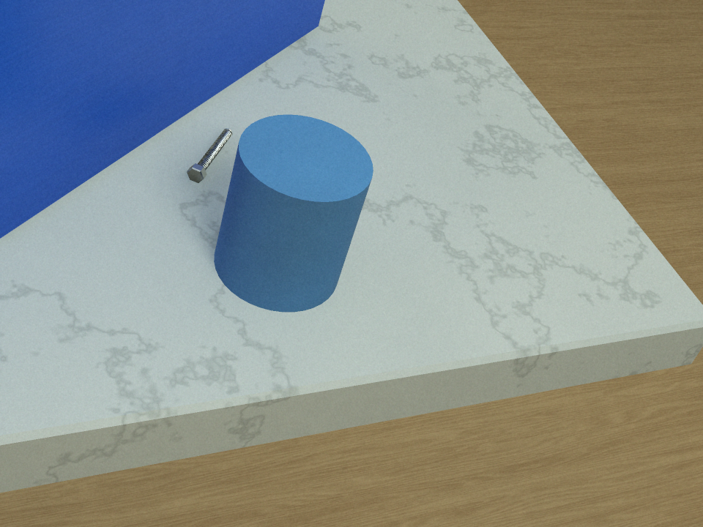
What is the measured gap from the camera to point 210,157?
424 mm

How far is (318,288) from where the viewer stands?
0.377m

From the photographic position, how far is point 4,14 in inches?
12.20

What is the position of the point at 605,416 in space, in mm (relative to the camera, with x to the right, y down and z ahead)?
(306, 184, 1317)

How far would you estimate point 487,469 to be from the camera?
3.979ft

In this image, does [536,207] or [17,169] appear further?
[536,207]

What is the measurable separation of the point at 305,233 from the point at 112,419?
0.084 m

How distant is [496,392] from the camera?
1.330 ft

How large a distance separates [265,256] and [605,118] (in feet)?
5.074

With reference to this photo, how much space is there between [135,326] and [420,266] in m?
0.114

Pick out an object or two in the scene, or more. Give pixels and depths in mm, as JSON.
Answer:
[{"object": "bolt", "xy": [201, 167], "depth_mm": 415}]

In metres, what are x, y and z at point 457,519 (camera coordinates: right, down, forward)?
(0.111, 0.269, 1.154)

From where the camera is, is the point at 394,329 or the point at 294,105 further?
the point at 294,105

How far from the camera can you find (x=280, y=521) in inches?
43.26

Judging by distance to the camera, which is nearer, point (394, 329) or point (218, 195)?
point (394, 329)

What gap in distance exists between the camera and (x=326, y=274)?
14.75 inches

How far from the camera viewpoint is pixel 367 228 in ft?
1.389

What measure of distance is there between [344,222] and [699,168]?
1.536 m
